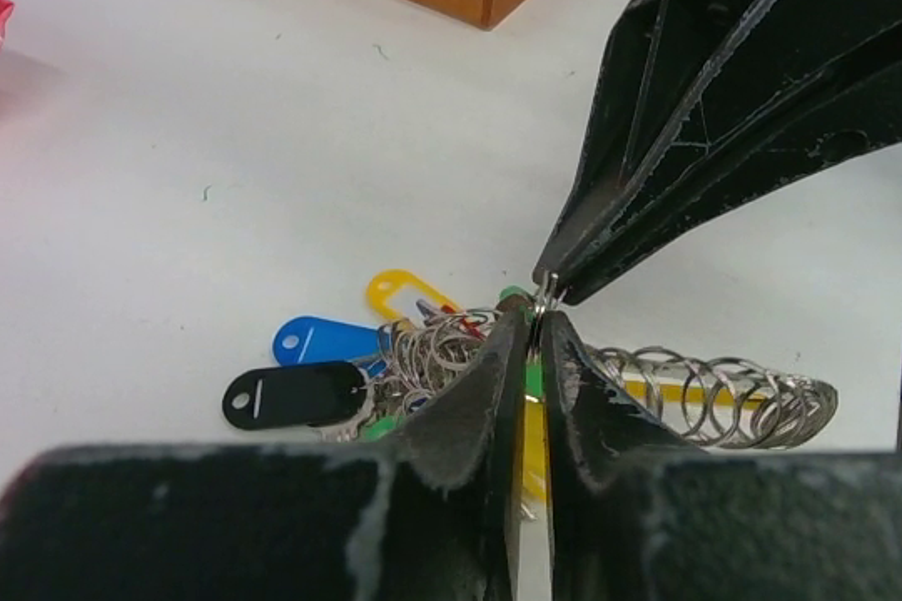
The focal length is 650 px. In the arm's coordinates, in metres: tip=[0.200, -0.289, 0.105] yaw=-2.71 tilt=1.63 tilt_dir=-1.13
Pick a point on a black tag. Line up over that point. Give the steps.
Black tag: pixel (304, 393)
Where the gripper would land: (503, 491)
Offset right in the image ≈ -0.071 m
Offset up in the image ≈ 0.028 m
Image right, in the arm's axes = (cos(yaw), sin(yaw)) = (cos(-2.71), sin(-2.71)) = (-0.908, -0.418)
Image up, in the arm's axes = (-sin(yaw), cos(yaw)) = (0.418, -0.908)
Move = offset right × image right + offset up × image up = -0.071 × (-0.908, -0.418) + 0.028 × (0.418, -0.908) = (0.076, 0.004) m
Goal = tip + move = (0.200, -0.289) + (0.076, 0.004) = (0.276, -0.285) m
Length of the move = √(0.076² + 0.004²) = 0.076 m
Lined up already (within 0.02 m)? 0.076 ≥ 0.02, so no
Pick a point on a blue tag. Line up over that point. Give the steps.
Blue tag: pixel (308, 341)
Where the gripper would land: (503, 491)
Offset right in the image ≈ -0.075 m
Offset up in the image ≈ 0.050 m
Image right, in the arm's axes = (cos(yaw), sin(yaw)) = (cos(-2.71), sin(-2.71)) = (-0.908, -0.418)
Image up, in the arm's axes = (-sin(yaw), cos(yaw)) = (0.418, -0.908)
Move = offset right × image right + offset up × image up = -0.075 × (-0.908, -0.418) + 0.050 × (0.418, -0.908) = (0.089, -0.014) m
Goal = tip + move = (0.200, -0.289) + (0.089, -0.014) = (0.289, -0.303) m
Length of the move = √(0.089² + (-0.014)²) = 0.090 m
Lined up already (within 0.02 m)? 0.090 ≥ 0.02, so no
